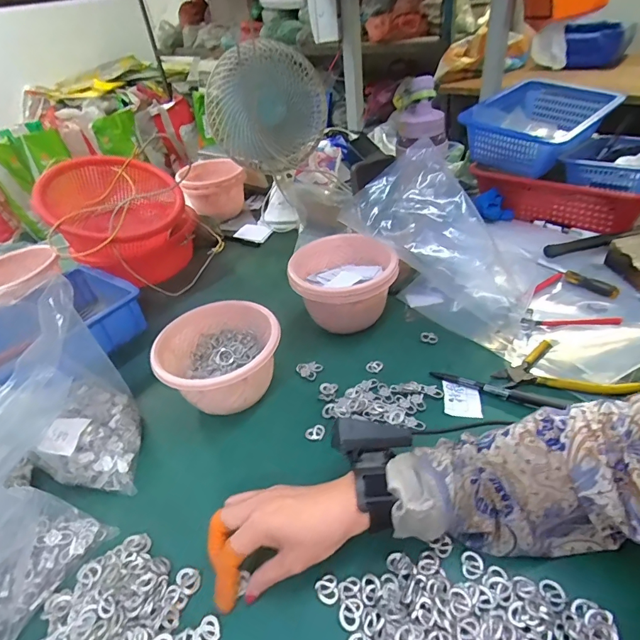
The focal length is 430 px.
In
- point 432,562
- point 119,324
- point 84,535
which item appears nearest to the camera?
point 432,562

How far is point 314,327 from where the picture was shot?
623mm

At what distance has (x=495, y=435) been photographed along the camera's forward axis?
369 millimetres

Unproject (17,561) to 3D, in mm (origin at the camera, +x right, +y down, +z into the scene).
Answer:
(-268, 214, 378)

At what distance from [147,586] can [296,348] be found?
12.54 inches

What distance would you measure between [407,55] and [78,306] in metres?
2.472

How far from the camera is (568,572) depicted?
34.5 cm

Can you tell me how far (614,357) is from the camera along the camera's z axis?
1.725 feet

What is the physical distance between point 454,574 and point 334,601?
0.102 m

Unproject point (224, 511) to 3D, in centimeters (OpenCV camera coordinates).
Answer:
(-8.3, 16.6, 37.1)

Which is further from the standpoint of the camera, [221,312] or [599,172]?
[599,172]

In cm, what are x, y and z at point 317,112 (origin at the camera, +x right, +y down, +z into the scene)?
(-0.5, -40.0, 82.2)

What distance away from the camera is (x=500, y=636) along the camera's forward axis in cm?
31.1

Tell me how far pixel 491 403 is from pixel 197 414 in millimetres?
349

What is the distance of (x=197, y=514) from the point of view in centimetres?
42.2

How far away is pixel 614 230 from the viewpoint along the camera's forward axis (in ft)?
2.393

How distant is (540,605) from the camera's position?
32.7 cm

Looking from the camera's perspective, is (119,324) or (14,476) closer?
(14,476)

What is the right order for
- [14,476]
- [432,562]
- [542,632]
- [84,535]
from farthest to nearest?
[14,476]
[84,535]
[432,562]
[542,632]

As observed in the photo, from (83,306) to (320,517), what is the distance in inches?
23.57

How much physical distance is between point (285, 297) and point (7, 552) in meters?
0.436

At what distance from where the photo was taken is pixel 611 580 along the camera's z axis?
335mm

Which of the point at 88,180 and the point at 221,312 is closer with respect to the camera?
the point at 221,312
